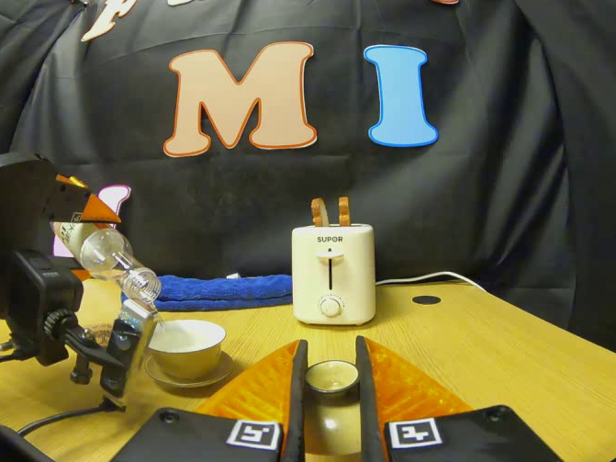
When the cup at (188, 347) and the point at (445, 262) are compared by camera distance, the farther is the point at (445, 262).
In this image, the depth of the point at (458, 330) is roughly 35.9 cm.
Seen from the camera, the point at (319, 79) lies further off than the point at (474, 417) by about 58.6 cm.
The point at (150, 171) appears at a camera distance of 71.4 cm.
